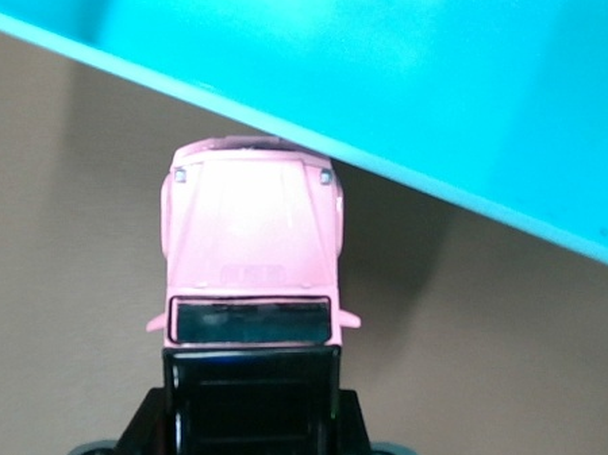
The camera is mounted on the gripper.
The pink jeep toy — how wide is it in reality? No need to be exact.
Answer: 0.05 m.
